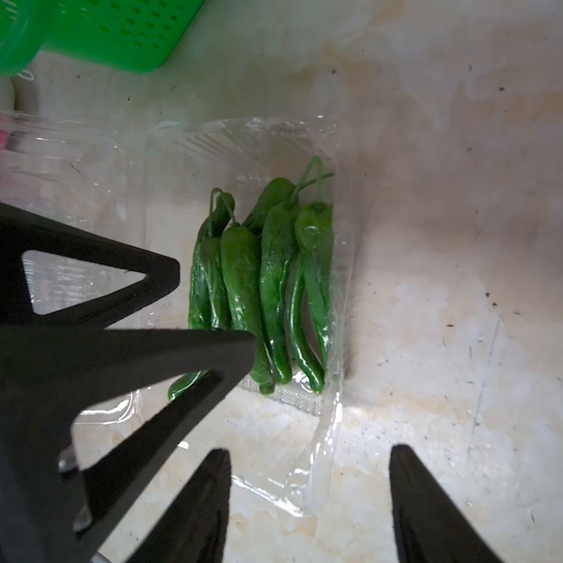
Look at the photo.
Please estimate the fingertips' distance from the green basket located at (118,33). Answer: ~251 mm
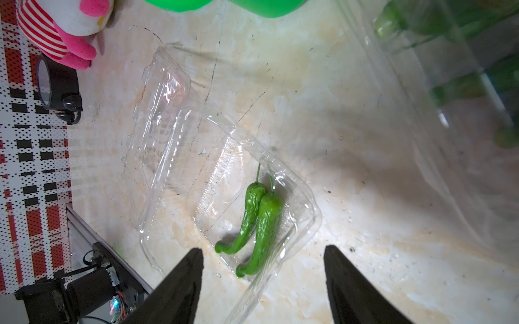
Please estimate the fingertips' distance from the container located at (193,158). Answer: ~164 mm
